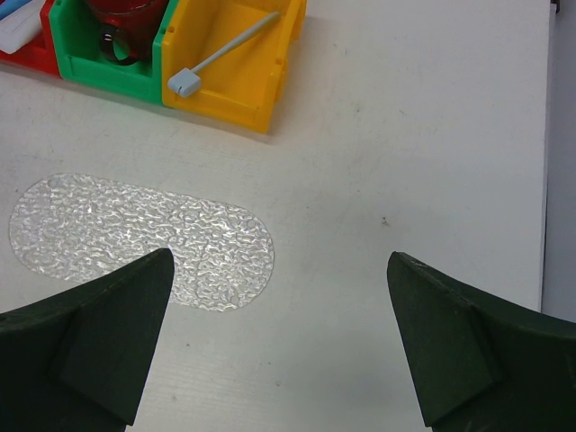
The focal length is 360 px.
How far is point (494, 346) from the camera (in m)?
0.07
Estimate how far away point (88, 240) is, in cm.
38.7
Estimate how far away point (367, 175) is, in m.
0.41
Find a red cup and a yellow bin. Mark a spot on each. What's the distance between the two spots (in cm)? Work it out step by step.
Red cup: at (130, 22), depth ~ 35.9 cm
Yellow bin: at (243, 83), depth ~ 42.9 cm
Difference in the image plane ~ 11.3 cm
Depth difference = 42.9 - 35.9 = 7.0 cm
Straight-line distance = sqrt(difference in the image plane**2 + depth difference**2) = sqrt(11.3**2 + 7.0**2) = 13.3 cm
